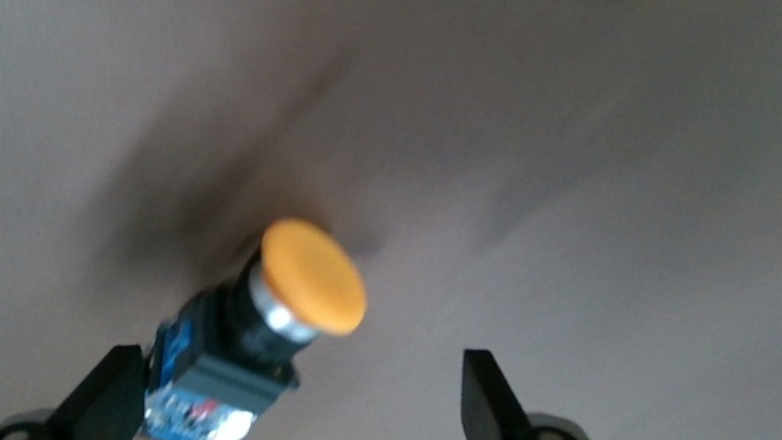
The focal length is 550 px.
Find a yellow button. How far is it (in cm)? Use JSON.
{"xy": [310, 273], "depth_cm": 15.5}
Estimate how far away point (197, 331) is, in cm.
16.2
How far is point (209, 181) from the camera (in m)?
0.16
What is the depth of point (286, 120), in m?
0.16
